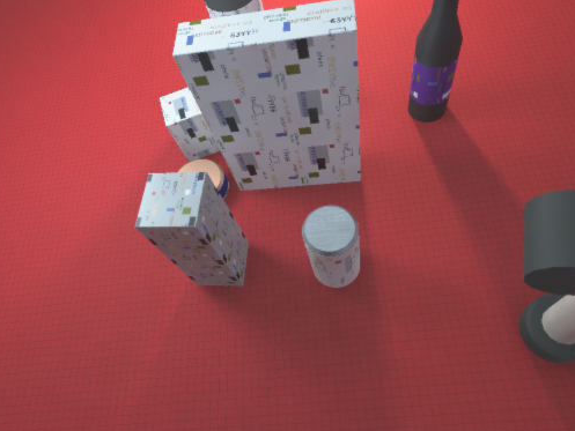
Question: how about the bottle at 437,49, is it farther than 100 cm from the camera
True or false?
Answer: false

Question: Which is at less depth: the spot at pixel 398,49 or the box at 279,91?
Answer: box at 279,91

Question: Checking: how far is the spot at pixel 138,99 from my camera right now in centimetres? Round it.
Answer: 83

